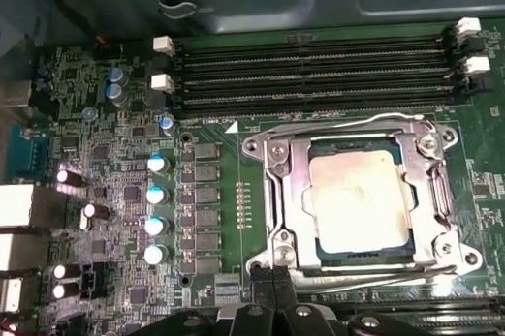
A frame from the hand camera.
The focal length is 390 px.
What's the depth of the cpu near (361,203) in this frame? (in meters) -> 0.168
Looking at the picture, what's the actual width of the cpu near (361,203)? (in meters) -> 0.048
